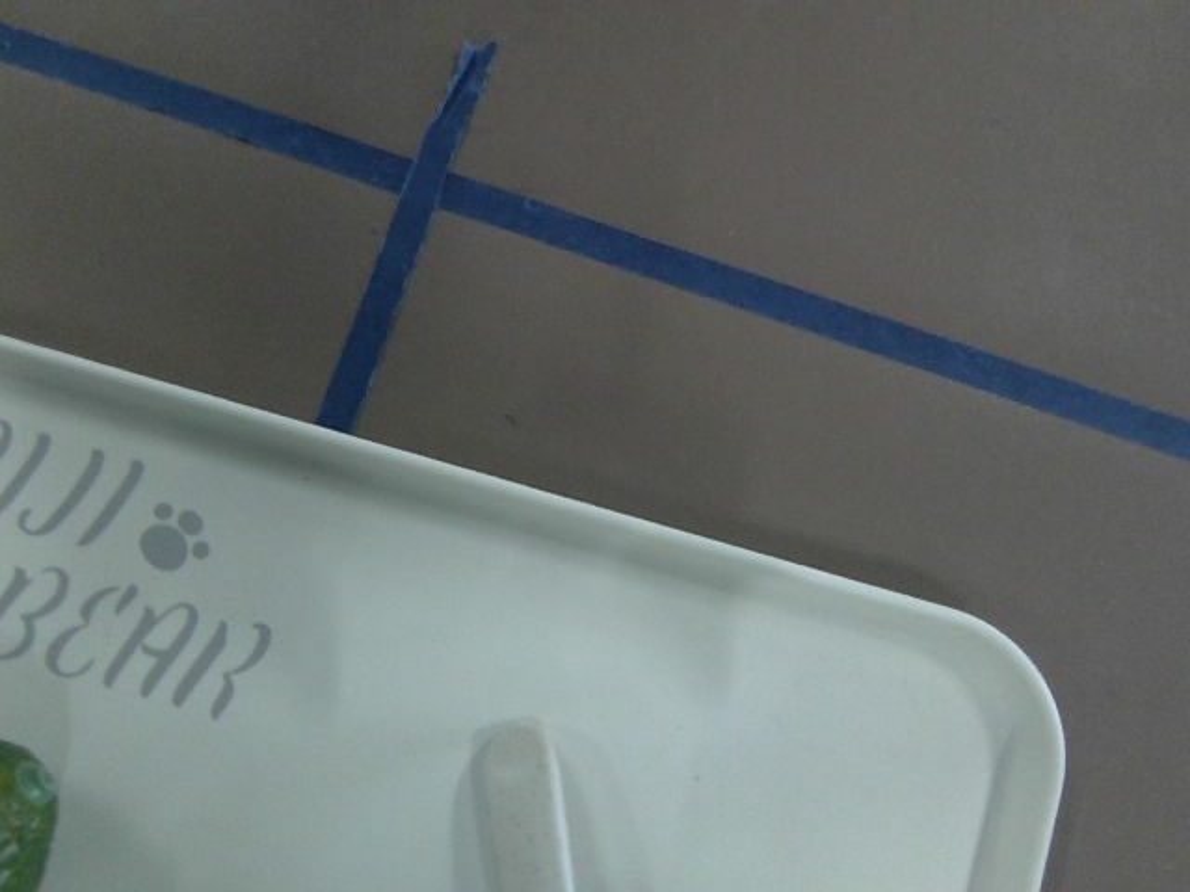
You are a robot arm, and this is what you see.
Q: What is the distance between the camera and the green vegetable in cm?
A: approx. 17.0cm
